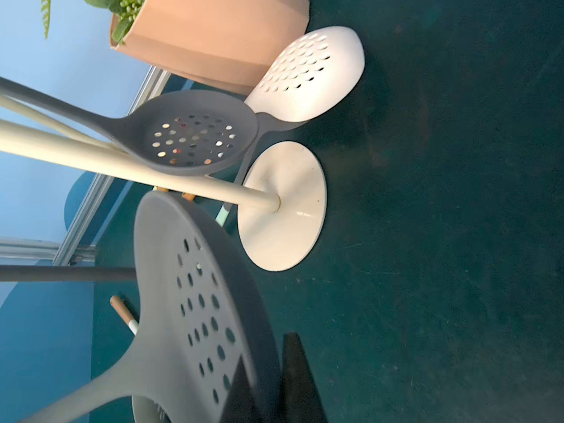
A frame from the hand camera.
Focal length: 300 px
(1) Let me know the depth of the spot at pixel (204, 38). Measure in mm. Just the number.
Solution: 286
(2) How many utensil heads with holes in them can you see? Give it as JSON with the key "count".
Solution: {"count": 3}
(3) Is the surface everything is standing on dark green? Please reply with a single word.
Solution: Yes
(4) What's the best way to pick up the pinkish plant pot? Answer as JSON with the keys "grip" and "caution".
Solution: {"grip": "hold the sides of the pot firmly", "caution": "keep it upright and don't pull on the leaves"}
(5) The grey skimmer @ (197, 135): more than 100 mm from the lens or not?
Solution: yep
